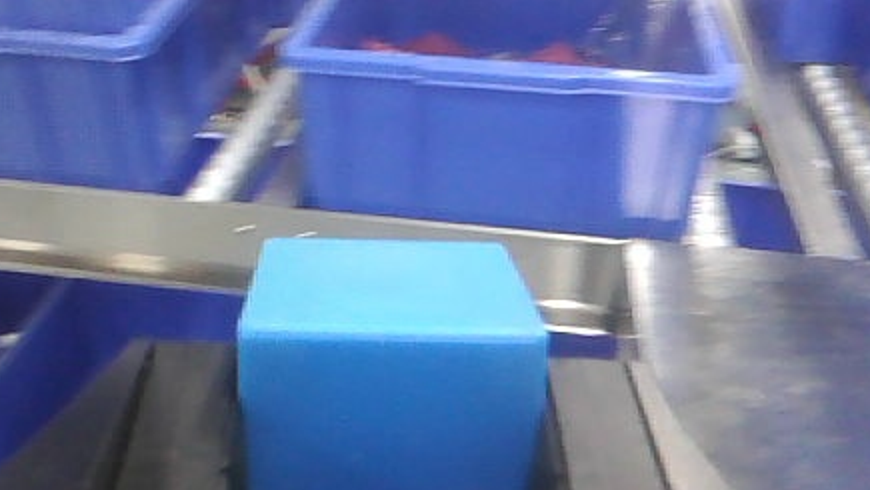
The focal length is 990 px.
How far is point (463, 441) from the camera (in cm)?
10.7
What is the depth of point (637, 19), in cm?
101.9
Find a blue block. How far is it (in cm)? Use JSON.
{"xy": [395, 355], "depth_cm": 10.2}
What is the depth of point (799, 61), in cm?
117.8
